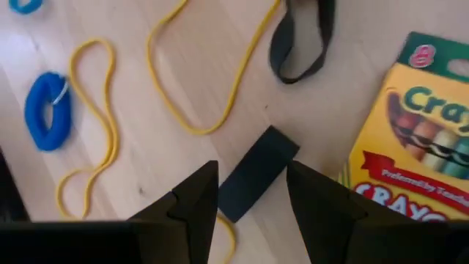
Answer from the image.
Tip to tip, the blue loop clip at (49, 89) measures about 6 cm.
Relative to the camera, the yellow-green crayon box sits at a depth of 10 cm.
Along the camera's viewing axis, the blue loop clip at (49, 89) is 18 cm out.
